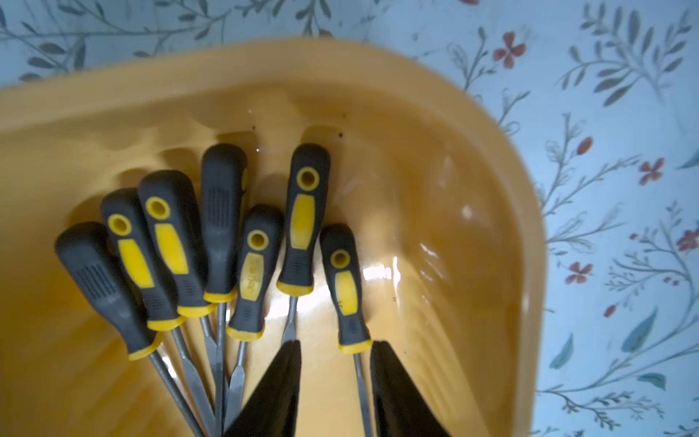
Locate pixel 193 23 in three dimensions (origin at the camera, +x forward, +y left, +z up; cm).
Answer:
(9.2, 5.4, 6.7)

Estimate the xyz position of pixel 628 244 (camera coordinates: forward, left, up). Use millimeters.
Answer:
(129, -153, -15)

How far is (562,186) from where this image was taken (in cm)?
11.8

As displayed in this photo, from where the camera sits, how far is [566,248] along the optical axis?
128 mm

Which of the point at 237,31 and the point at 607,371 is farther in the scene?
the point at 607,371

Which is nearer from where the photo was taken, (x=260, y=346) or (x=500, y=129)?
(x=500, y=129)

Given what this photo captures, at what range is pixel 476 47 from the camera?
3.87 inches

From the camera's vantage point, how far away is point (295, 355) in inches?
3.43

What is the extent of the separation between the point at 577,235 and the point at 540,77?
0.08 metres

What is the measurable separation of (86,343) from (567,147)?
22.8 cm

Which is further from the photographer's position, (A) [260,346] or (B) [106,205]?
(A) [260,346]

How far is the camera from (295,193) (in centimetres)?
9.5

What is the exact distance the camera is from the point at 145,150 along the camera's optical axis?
0.328 ft

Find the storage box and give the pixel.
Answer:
(530,211)

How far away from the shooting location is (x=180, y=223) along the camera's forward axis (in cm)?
9.4

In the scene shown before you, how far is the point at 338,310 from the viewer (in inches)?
4.38

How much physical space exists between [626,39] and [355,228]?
13.3 cm

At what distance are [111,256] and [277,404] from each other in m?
0.09
